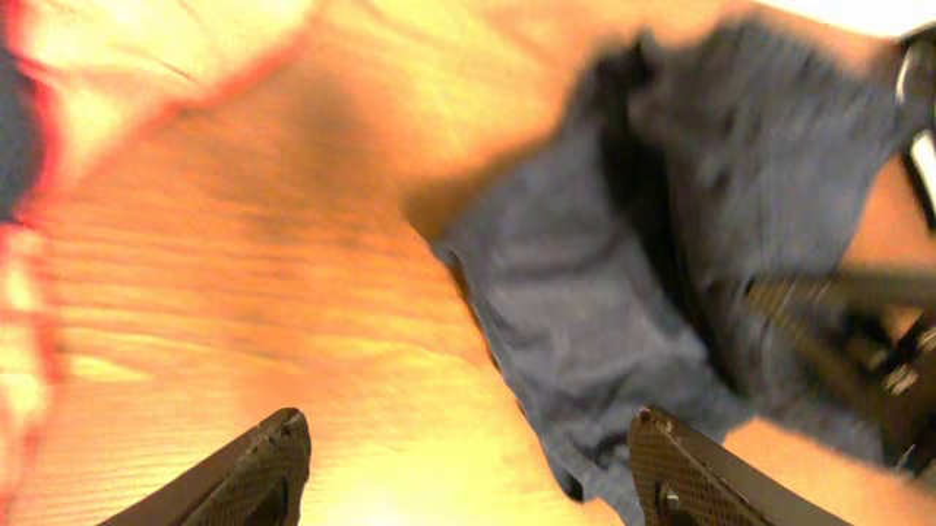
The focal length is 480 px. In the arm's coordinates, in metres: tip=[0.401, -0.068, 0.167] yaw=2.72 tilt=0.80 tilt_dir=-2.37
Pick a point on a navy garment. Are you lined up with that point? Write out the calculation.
Navy garment: at (691, 192)
Spot straight below the gripper: (352, 409)
Offset right in the image ≈ 0.141 m
Offset up in the image ≈ 0.105 m
Image right, in the arm's axes = (cos(yaw), sin(yaw)) = (cos(2.72), sin(2.72)) = (-0.912, 0.409)
Image up, in the arm's axes = (-sin(yaw), cos(yaw)) = (-0.409, -0.912)
Move = offset right × image right + offset up × image up = 0.141 × (-0.912, 0.409) + 0.105 × (-0.409, -0.912) = (-0.172, -0.038) m
Target = tip + move = (0.401, -0.068) + (-0.172, -0.038) = (0.229, -0.106) m
Length of the move = √((-0.172)² + (-0.038)²) = 0.176 m
Lined up (within 0.02 m)? 0.176 ≥ 0.02, so no
